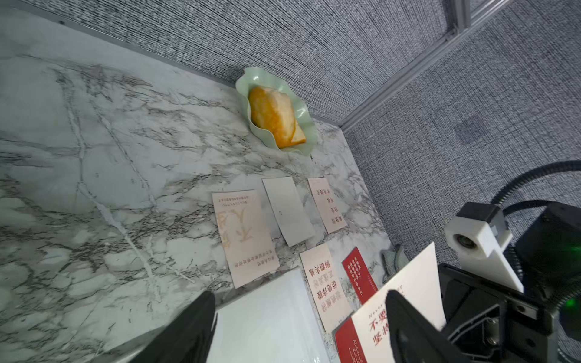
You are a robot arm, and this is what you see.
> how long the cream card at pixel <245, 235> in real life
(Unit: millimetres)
around 140 mm
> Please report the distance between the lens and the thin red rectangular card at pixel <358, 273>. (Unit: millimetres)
around 509 mm
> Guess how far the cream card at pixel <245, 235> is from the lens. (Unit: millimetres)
around 342 mm
